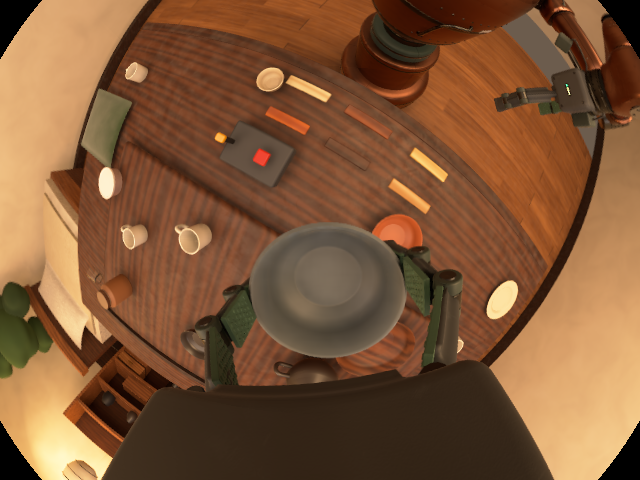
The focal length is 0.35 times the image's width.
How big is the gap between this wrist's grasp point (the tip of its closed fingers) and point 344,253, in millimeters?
23

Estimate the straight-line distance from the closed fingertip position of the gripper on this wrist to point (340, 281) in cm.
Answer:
2.1

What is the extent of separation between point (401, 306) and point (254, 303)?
0.104 meters

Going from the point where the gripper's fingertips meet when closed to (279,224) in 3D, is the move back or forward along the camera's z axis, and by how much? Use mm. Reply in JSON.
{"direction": "forward", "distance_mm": 456}

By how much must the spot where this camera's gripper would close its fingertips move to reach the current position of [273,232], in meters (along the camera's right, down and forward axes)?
(-0.130, -0.047, 0.425)

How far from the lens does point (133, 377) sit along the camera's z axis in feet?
4.630

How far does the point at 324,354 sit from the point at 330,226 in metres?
0.104

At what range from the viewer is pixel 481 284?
2.148 ft

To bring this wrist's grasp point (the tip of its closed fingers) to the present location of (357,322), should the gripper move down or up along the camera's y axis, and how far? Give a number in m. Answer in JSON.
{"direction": "down", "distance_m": 0.044}

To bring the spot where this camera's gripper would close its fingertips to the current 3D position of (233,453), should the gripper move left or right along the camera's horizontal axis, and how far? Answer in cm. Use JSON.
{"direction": "left", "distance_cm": 2.1}

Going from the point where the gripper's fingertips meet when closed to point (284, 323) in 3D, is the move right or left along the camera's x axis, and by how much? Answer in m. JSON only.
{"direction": "left", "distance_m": 0.033}

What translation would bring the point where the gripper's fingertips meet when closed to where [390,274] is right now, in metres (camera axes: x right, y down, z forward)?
(0.047, -0.001, -0.016)

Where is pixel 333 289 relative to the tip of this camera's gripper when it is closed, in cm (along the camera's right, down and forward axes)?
(0.7, 1.6, 1.6)

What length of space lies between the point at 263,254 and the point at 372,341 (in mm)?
104

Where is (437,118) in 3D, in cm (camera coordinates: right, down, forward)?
(75.9, -78.5, 114.1)

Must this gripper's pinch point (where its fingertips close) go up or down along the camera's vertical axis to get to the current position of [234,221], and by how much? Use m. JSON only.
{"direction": "up", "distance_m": 0.077}

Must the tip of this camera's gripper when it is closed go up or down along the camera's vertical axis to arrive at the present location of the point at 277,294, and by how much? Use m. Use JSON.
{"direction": "down", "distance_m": 0.019}

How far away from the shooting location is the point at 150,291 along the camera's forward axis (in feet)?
2.206

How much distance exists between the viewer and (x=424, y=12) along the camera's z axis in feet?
0.975

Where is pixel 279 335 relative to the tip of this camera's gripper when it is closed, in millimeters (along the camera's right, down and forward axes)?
(-35, 48, -9)
